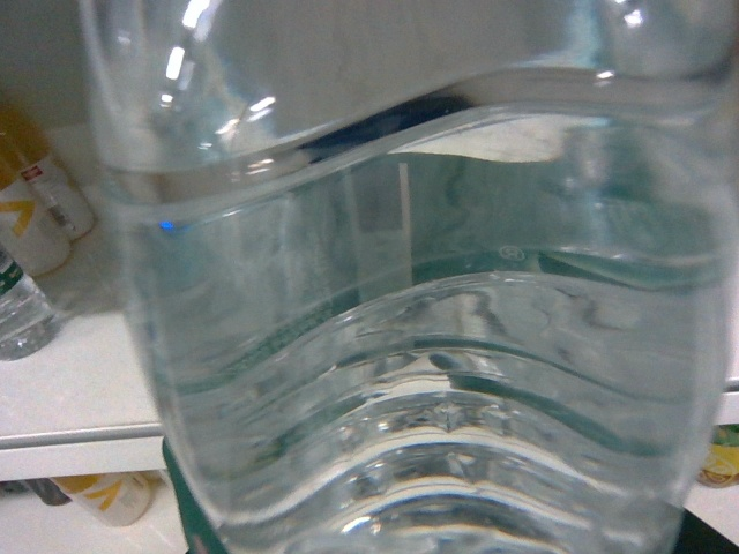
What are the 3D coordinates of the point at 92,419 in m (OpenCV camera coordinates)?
(-0.210, 0.096, 0.338)

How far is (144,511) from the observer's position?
1.909 ft

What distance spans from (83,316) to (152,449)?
0.629 feet

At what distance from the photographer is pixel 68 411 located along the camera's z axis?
349 millimetres

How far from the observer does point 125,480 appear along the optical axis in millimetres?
548

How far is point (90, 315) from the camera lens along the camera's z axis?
0.441 meters

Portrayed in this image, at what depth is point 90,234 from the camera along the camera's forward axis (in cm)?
57.6

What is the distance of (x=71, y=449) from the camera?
33.0 cm

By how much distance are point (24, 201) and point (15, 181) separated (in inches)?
0.81

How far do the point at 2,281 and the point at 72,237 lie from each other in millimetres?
197

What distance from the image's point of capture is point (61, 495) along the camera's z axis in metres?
0.604

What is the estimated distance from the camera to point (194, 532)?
0.074 metres

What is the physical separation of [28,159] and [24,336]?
0.722 ft

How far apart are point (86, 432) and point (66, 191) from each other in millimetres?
347

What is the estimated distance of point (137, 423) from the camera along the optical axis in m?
0.327

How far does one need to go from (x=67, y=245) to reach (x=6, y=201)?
8.8 centimetres

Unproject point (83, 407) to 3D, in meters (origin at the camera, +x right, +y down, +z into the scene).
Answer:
(-0.224, 0.090, 0.348)

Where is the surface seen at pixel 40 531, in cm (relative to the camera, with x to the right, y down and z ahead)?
(-43.2, 31.0, 59.0)
